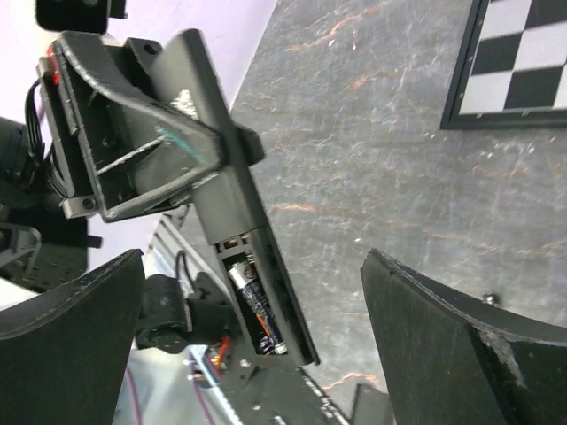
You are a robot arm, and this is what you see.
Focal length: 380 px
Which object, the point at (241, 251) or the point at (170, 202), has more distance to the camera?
That's the point at (170, 202).
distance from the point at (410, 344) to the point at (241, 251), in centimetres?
roughly 8.2 centimetres
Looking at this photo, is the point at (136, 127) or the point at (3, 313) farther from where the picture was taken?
That's the point at (136, 127).
